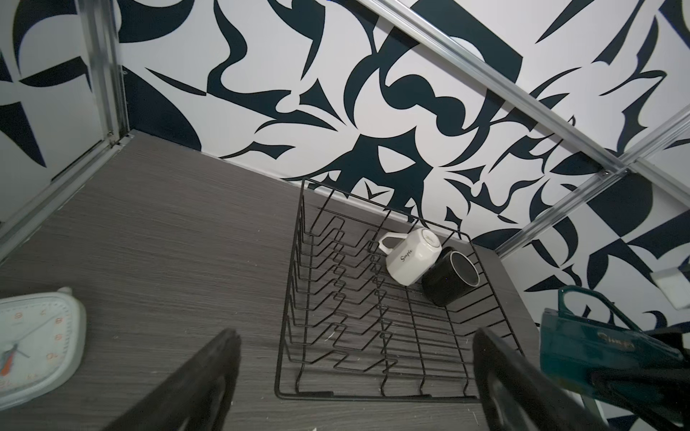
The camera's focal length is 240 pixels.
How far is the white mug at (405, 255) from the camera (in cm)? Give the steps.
Actual size ≈ 12.4 cm
Edge pixels: (386, 263), (440, 242)
Apparent size = √((440 - 386)² + (263 - 242)²) = 58 px
Distance = focal length · actual size / apparent size = 240 · 12.4 / 58 = 51.3 cm
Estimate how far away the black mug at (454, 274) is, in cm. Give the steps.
Actual size ≈ 12.2 cm
Edge pixels: (431, 301), (468, 259)
Apparent size = √((468 - 431)² + (301 - 259)²) = 56 px
Distance = focal length · actual size / apparent size = 240 · 12.2 / 56 = 52.3 cm
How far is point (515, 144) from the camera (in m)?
0.647
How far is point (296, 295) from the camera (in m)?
0.436
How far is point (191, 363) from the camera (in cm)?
7.0
